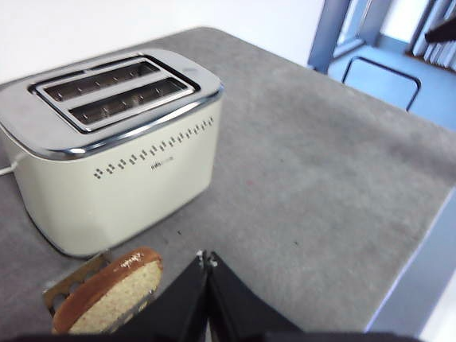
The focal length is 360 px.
1. Is the width of the toaster smaller than 0.5 meters?
Yes.
2. Looking from the bread in the image, is the toaster up or down?
up
